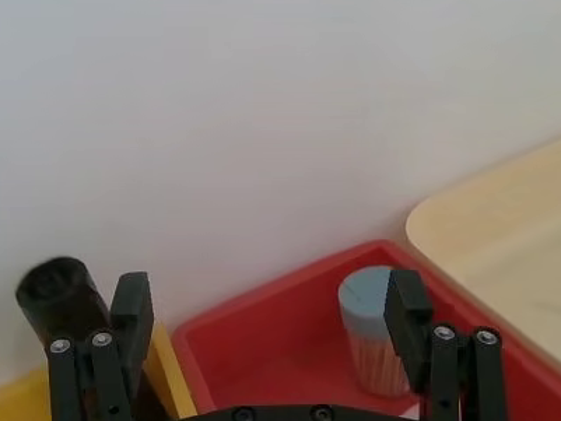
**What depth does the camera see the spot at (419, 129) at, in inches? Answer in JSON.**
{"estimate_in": 17.1}

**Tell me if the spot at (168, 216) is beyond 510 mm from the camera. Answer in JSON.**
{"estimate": false}

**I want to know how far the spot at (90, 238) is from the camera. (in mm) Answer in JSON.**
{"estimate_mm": 363}

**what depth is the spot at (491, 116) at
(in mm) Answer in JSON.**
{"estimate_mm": 461}

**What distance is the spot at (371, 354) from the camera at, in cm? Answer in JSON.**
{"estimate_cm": 37.6}

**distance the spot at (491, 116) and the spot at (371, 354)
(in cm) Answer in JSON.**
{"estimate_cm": 22.4}

